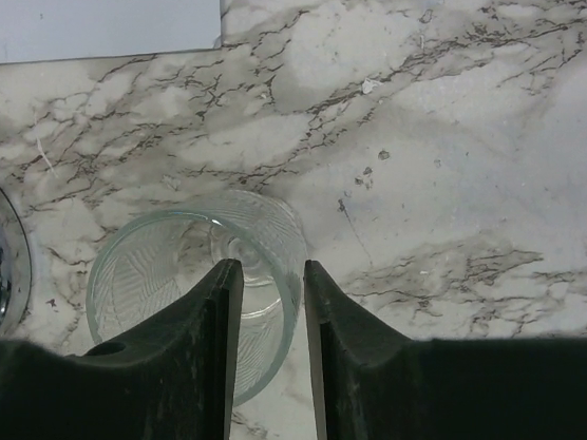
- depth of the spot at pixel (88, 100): 23.5 cm
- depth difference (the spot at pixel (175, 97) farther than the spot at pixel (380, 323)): 14.0 cm
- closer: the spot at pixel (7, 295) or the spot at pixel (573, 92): the spot at pixel (573, 92)
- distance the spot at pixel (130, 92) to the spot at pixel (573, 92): 23.5 cm
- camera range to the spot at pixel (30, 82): 23.7 cm
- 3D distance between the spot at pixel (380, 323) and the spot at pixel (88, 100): 22.0 cm
